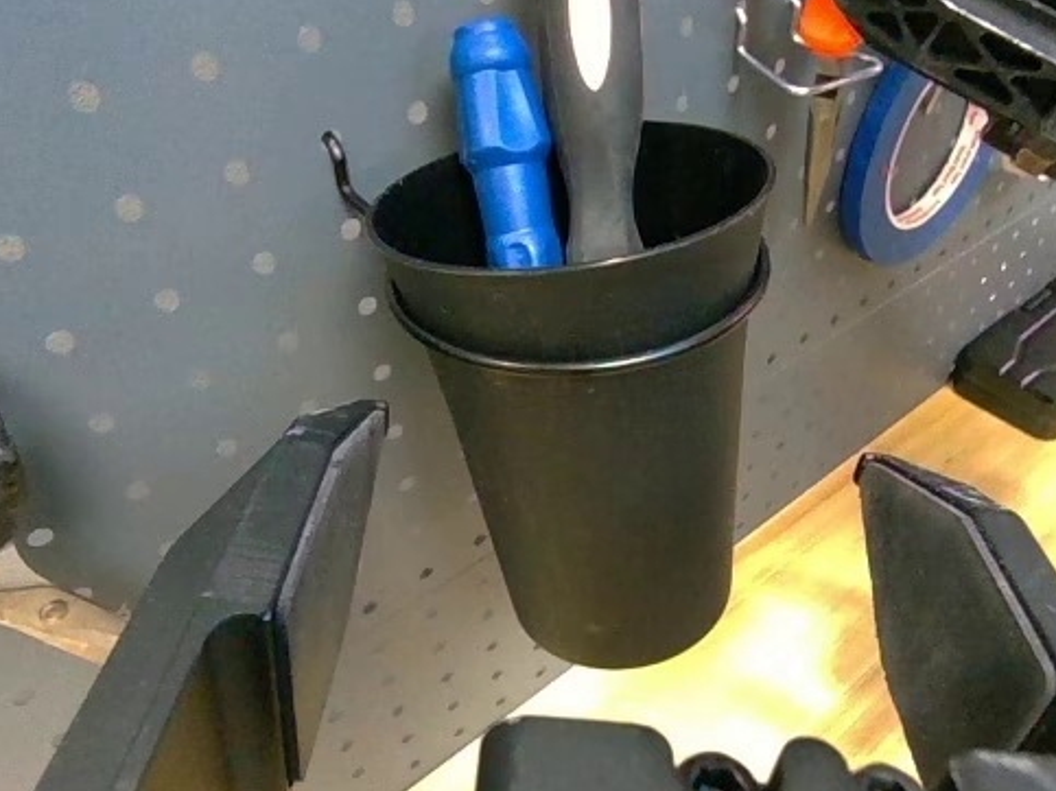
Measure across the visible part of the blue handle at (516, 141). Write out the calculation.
Actual span ≈ 2.1 cm
Endpoints: (458, 148), (549, 138)
Span in pixels = √((549 - 458)² + (148 - 138)²) = 92 px
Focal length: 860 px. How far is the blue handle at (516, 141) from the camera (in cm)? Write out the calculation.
Distance from the camera = focal length × actual span / span in pixels = 860 × 2.1 / 92 = 19.6 cm
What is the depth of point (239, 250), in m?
0.209
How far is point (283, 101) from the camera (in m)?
0.199
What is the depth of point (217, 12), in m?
0.182
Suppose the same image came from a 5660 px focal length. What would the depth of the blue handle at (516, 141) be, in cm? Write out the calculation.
Distance from the camera = focal length × actual span / span in pixels = 5660 × 2.1 / 92 = 129.2 cm
